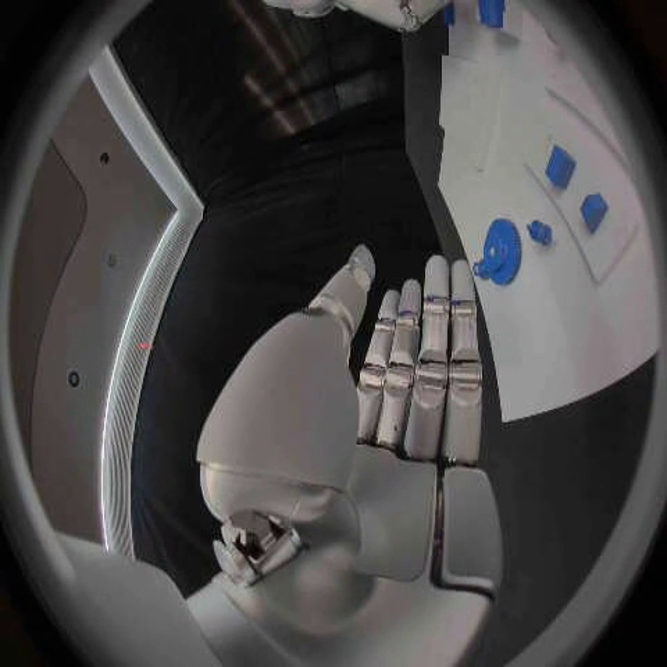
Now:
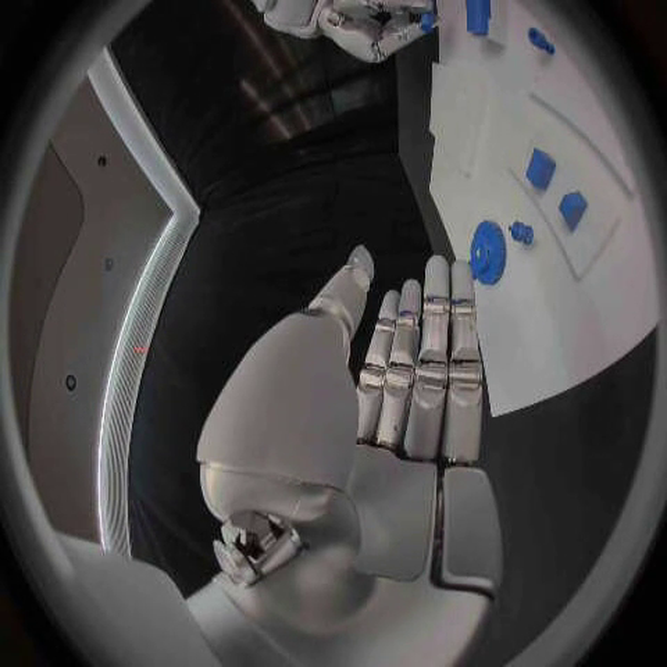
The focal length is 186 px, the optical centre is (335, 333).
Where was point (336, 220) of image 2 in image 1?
[341, 216]
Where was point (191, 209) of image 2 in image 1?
[194, 205]
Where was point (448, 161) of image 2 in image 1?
[458, 157]
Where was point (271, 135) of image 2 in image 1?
[275, 131]
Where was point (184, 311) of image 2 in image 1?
[187, 308]
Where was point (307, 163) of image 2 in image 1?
[311, 159]
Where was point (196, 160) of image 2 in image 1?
[199, 157]
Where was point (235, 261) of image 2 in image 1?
[238, 258]
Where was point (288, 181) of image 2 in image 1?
[292, 177]
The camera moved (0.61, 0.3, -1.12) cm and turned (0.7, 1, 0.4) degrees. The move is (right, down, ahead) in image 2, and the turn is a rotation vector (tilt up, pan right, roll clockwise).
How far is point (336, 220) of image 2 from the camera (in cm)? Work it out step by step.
Same point in image 1: (341, 216)
Lens distortion: too large to triangulate
Estimated depth ~ 96.7 cm
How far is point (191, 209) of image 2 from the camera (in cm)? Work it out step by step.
Same point in image 1: (194, 205)
Lens distortion: too large to triangulate
Estimated depth ~ 135.8 cm
